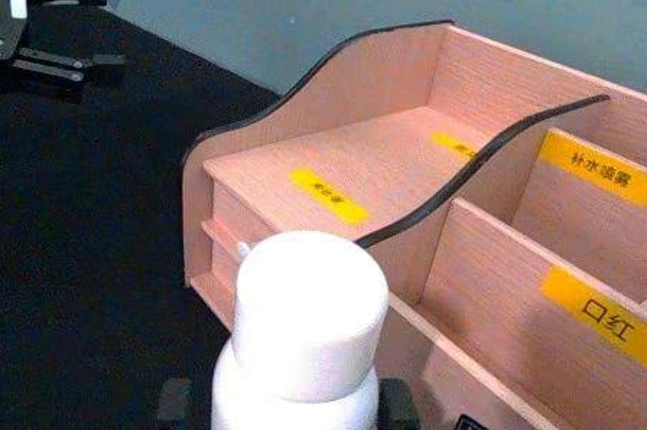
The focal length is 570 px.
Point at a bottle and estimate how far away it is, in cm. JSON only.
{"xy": [296, 384], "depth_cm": 12.3}
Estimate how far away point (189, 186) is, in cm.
30.0
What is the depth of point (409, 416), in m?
0.144
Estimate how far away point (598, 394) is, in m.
0.207
